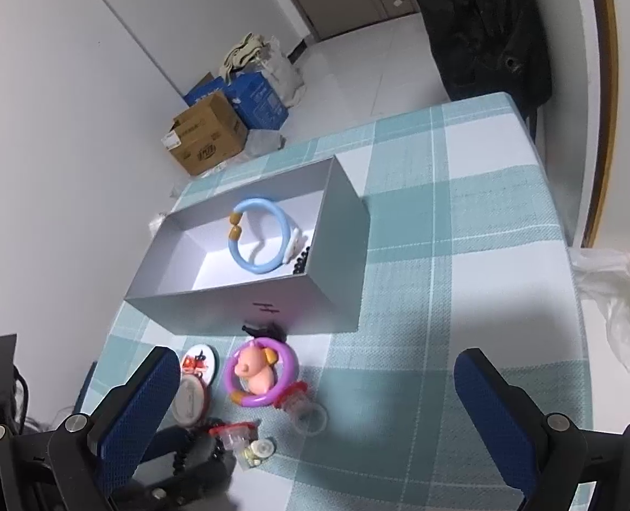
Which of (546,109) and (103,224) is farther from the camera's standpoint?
(103,224)

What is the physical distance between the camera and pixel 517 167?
0.684 feet

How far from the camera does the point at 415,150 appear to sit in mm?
278

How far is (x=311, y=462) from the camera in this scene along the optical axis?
0.159 metres

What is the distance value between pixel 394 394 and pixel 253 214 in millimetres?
182

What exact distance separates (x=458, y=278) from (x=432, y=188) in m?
0.085

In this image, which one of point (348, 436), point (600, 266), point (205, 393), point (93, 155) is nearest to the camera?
point (348, 436)

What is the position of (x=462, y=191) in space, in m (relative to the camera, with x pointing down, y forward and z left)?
(-0.047, 0.224, -0.107)

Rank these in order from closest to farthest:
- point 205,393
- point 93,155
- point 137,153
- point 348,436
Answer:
1. point 348,436
2. point 205,393
3. point 93,155
4. point 137,153

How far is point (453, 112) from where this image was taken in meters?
0.283

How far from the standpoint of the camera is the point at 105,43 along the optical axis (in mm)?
932

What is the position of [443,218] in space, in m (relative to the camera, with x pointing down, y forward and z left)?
(-0.025, 0.218, -0.089)

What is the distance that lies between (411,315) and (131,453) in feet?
0.529

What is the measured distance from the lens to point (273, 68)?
142.1cm

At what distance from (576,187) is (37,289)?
1.320 meters

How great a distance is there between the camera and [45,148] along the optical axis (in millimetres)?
800

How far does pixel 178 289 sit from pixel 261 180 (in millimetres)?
137

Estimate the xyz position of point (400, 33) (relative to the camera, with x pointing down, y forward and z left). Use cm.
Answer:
(-135.7, 166.6, -51.9)

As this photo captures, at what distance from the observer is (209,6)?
1406 millimetres

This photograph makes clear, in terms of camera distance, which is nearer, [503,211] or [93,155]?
[503,211]

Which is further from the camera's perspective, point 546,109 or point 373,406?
point 546,109

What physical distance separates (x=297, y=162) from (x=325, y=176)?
0.484 ft

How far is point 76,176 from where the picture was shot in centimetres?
91.2
